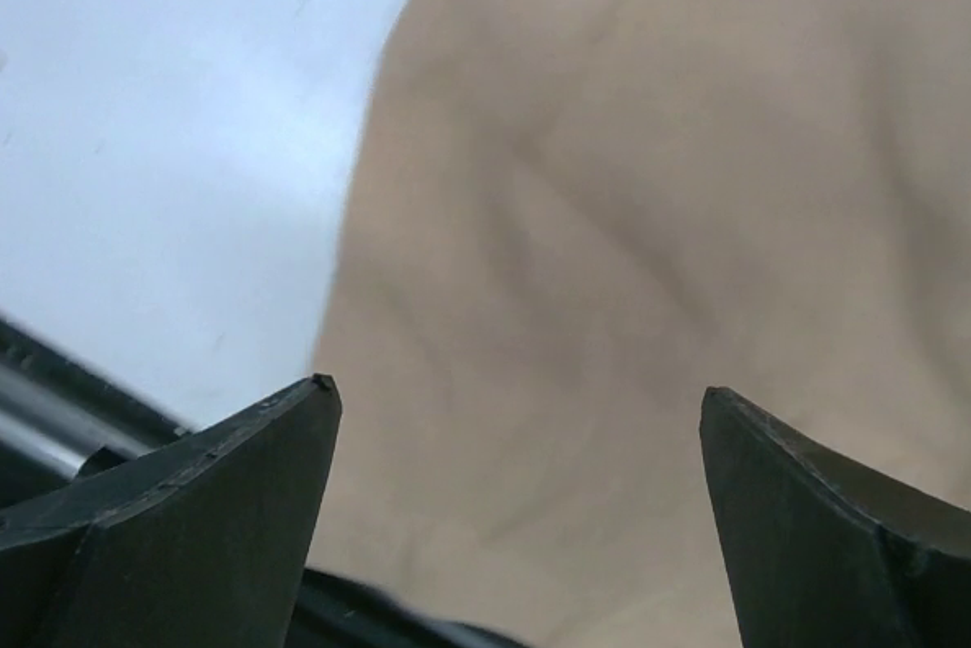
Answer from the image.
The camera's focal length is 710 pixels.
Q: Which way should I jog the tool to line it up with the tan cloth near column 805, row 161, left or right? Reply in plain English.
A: Easy: right.
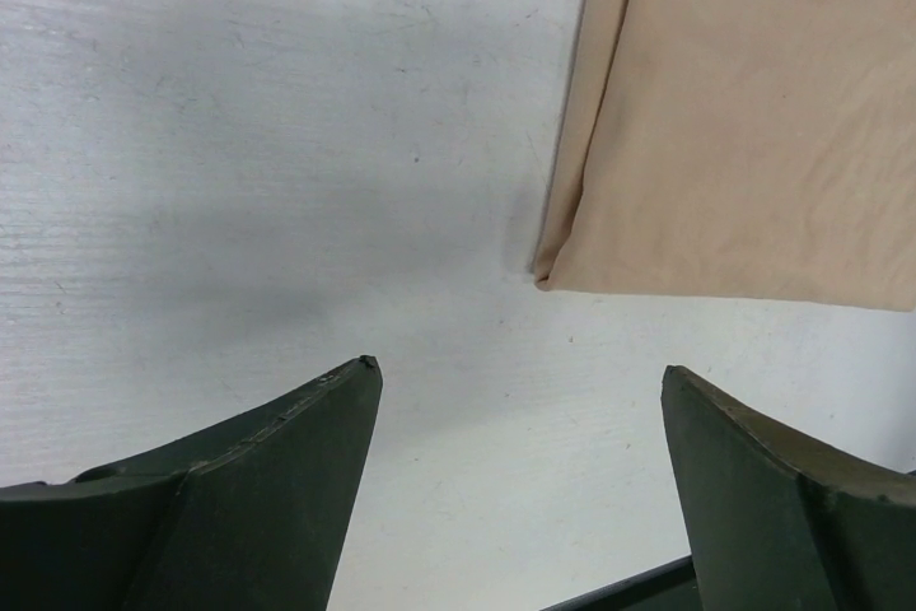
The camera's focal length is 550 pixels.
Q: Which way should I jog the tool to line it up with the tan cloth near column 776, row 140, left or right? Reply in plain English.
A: Easy: right.
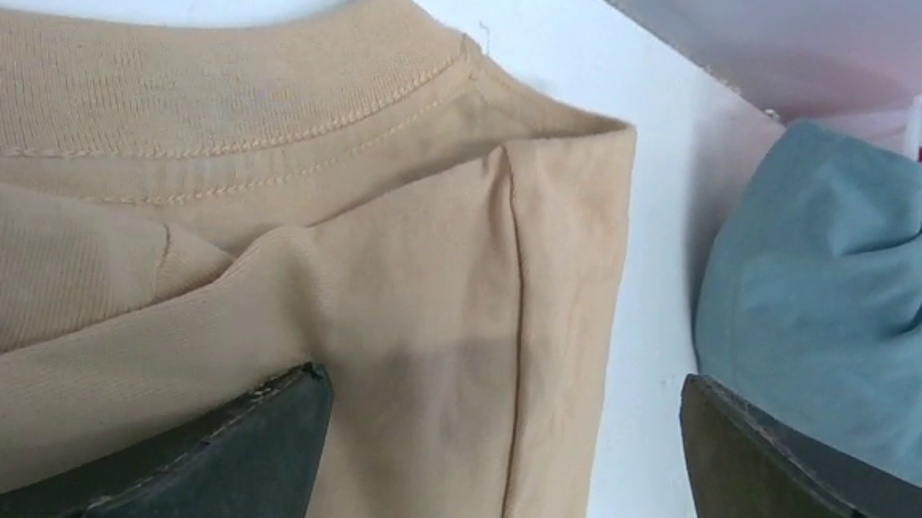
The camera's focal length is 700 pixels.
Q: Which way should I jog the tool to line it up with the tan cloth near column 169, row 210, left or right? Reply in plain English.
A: Easy: left.
